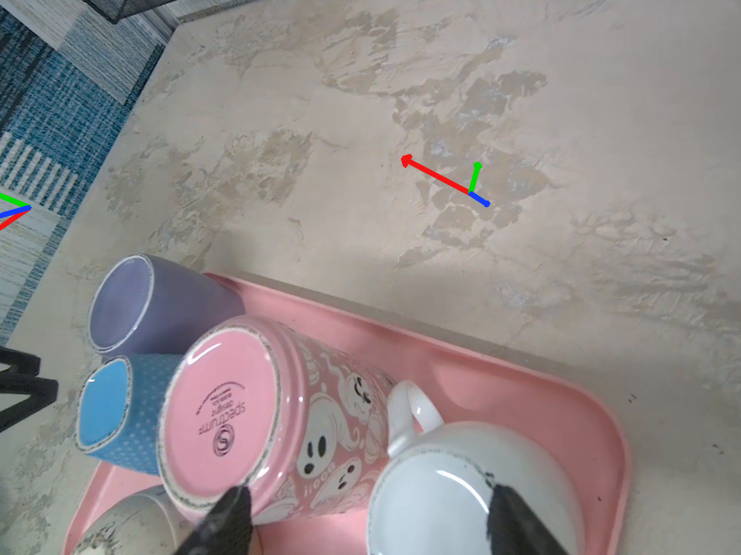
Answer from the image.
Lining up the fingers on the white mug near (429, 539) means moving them 0.8 in right and 1.6 in down.
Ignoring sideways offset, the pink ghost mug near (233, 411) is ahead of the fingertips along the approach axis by 2.9 in.
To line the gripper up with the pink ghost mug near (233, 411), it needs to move 2.3 in left.
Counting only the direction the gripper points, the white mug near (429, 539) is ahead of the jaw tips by 0.8 in.
